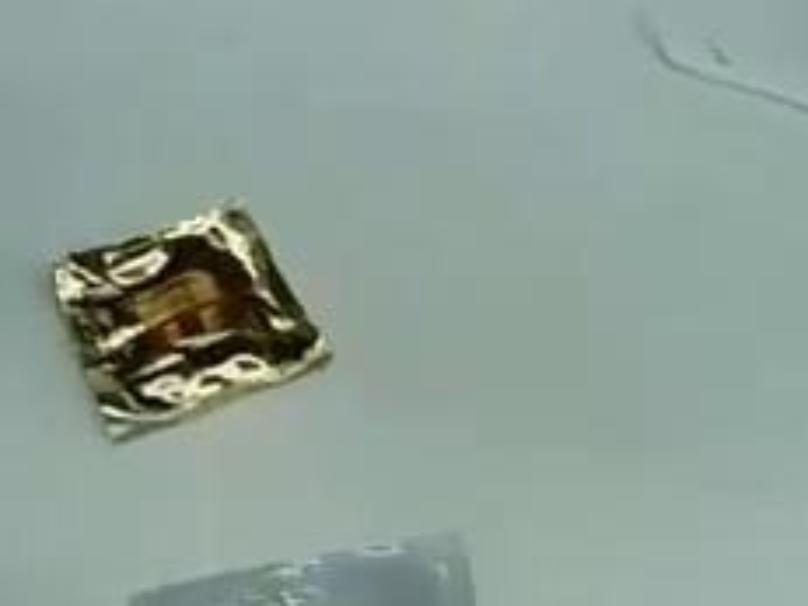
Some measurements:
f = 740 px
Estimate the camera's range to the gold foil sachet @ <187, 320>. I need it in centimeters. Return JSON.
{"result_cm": 20.7}
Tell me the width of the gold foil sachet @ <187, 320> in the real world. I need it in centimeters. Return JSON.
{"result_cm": 6.4}
